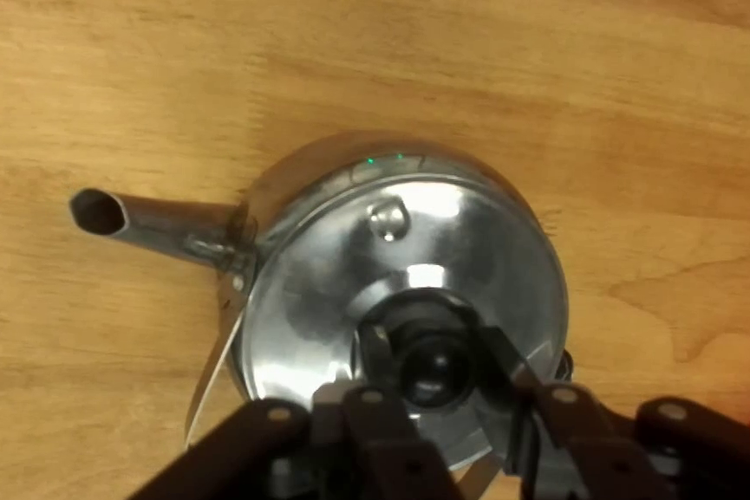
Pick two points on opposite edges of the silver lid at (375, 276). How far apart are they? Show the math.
Real span ≈ 8.6 cm
Edge pixels: (249, 292), (555, 255)
Span in the image = √((555 − 249)² + (292 − 255)²) = 308 px
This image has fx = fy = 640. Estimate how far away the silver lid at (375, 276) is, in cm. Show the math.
Depth = focal length × real span ÷ span in the image = 640 × 8.6 ÷ 308 = 17.9 cm
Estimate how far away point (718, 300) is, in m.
0.301
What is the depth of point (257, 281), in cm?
16.8
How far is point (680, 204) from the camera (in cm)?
27.8
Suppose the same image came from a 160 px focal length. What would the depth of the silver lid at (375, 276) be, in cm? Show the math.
Depth = focal length × real span ÷ span in the image = 160 × 8.6 ÷ 308 = 4.5 cm
